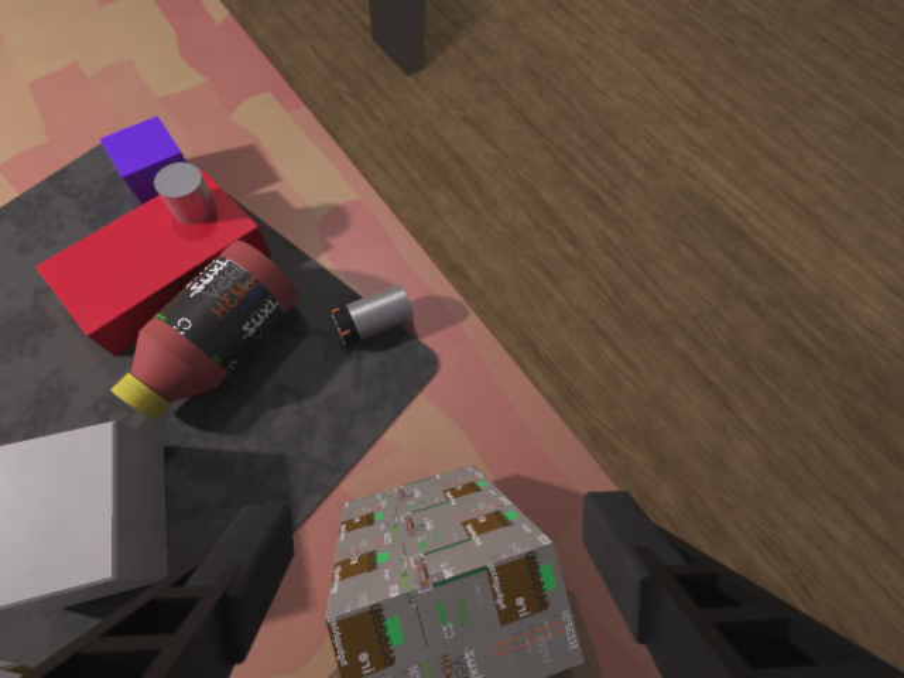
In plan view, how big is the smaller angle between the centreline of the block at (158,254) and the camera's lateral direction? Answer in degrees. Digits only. 44
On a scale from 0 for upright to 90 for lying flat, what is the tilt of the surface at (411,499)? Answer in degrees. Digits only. 23
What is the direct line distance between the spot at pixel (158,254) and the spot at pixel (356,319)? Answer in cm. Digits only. 13.9
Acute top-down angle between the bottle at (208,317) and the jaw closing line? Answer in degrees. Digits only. 54
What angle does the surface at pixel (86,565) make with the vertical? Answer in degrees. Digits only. 90
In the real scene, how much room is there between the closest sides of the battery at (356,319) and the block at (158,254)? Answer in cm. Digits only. 7.7
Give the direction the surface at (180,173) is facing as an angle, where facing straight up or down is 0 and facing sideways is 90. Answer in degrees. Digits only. 0
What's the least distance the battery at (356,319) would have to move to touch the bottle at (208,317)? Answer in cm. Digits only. 2.4
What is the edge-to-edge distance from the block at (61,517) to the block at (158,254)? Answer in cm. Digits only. 6.9
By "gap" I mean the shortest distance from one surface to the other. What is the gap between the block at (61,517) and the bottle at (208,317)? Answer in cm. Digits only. 0.9
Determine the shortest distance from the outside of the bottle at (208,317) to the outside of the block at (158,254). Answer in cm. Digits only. 0.4
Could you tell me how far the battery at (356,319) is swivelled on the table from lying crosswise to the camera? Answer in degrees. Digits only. 26
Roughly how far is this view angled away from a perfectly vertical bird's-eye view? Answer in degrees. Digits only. 25
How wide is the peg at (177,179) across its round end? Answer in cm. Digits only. 2.9
